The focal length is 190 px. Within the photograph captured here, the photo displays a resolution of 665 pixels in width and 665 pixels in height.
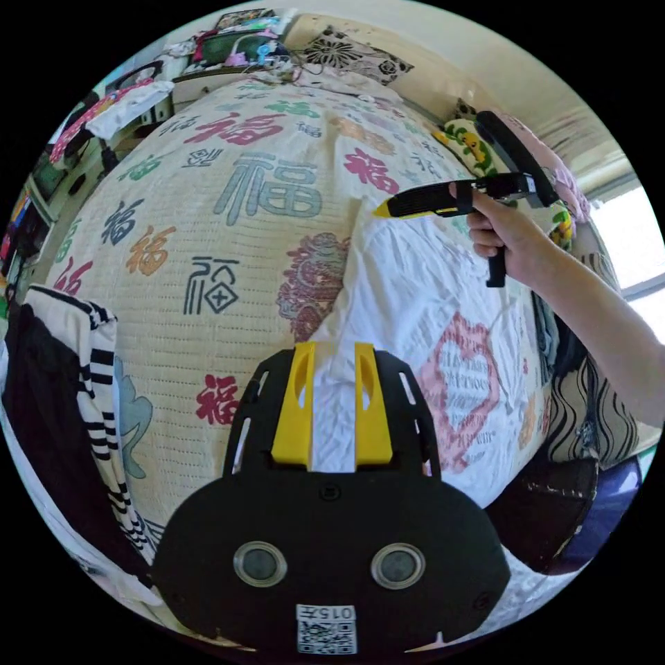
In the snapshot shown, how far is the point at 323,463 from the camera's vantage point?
0.199 metres

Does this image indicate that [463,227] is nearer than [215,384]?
No

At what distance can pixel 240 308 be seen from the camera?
19.9 centimetres

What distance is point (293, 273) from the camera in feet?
0.748

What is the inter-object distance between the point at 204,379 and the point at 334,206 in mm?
303

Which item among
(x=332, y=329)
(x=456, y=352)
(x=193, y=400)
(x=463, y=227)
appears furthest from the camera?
(x=463, y=227)

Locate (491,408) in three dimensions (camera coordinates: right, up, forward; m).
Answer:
(0.329, -0.145, 0.317)

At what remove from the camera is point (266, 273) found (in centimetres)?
21.6

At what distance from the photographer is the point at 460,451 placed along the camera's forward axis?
27.2 centimetres

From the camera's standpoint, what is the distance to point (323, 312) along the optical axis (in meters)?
0.234

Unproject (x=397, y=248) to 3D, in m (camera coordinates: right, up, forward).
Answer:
(0.104, 0.154, 0.298)

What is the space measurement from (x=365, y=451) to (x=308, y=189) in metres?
0.350

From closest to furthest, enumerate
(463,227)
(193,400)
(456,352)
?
1. (193,400)
2. (456,352)
3. (463,227)

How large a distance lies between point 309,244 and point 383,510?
27.1 centimetres

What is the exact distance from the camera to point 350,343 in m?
0.237

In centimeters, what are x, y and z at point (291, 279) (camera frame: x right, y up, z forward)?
(-5.4, 7.3, 22.6)

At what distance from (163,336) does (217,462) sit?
0.492ft

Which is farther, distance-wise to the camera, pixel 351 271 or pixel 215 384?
pixel 351 271

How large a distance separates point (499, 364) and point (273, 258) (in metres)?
0.507

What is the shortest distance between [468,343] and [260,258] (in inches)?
14.99

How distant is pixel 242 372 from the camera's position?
19.1cm

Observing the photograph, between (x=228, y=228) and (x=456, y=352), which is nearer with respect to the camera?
(x=228, y=228)

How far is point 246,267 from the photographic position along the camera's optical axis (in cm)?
20.8
